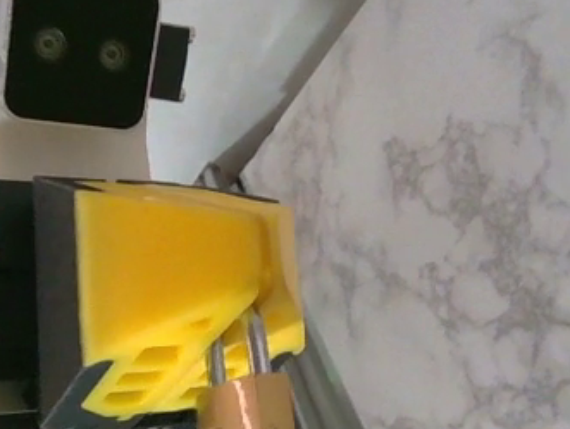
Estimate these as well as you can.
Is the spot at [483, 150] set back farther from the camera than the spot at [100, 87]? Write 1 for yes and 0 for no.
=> 1
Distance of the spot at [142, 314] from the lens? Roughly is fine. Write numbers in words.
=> five inches
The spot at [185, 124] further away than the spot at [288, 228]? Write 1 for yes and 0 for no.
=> 1
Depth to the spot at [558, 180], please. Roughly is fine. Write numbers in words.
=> fourteen inches
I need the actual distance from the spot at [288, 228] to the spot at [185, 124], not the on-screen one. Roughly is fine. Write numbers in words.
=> twenty-three inches
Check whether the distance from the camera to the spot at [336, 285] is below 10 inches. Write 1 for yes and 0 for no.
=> 0
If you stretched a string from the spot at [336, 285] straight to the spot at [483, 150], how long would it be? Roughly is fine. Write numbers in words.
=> five inches
